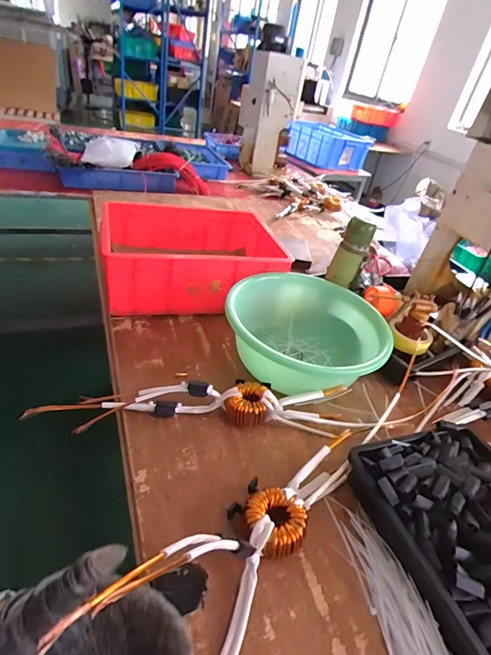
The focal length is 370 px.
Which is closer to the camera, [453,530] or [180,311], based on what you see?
[453,530]

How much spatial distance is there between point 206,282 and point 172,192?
81.7 centimetres

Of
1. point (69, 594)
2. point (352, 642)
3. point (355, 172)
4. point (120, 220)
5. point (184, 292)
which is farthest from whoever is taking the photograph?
point (355, 172)

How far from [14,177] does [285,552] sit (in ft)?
4.408

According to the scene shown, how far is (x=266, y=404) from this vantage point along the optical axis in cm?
58.5

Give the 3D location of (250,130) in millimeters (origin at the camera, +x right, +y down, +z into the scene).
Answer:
(26, -951, 1794)

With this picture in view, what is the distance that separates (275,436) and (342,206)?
118.5 centimetres

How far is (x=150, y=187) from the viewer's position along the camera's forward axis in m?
1.387

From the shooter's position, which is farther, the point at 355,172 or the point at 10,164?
the point at 355,172

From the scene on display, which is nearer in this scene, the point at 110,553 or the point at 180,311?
the point at 110,553

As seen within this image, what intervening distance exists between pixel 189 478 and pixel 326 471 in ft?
0.679

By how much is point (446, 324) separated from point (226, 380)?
492mm

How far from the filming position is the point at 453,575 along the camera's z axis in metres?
0.407

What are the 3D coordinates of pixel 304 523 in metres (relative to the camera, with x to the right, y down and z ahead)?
(0.071, 0.236, 0.447)

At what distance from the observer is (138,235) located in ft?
3.120

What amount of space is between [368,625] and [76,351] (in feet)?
5.068

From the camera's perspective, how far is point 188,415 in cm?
59.5

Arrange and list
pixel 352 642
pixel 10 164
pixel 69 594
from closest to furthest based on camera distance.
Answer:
pixel 69 594
pixel 352 642
pixel 10 164

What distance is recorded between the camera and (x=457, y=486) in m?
0.477

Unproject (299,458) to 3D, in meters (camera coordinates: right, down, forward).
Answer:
(0.083, 0.200, 0.567)

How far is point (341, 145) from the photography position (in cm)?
221.5

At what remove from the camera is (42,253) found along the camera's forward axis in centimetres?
209.5

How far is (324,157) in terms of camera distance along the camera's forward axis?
90.08 inches
